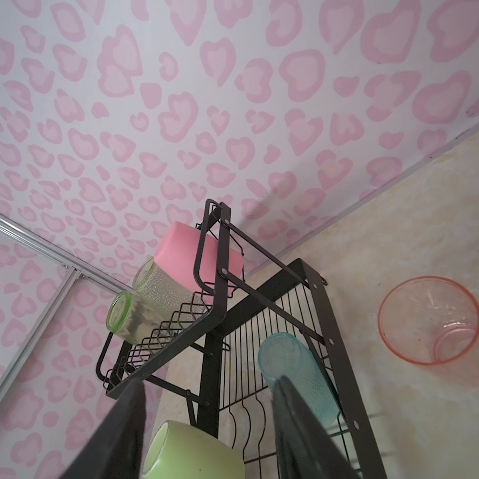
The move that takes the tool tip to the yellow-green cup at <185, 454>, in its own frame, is 1 inch to the left, 10 inches down and 4 inches forward.
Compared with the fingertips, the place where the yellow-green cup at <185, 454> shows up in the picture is lower.
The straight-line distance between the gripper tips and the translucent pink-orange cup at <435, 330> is 13 inches.
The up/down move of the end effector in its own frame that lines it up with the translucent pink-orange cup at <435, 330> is 5 inches down.
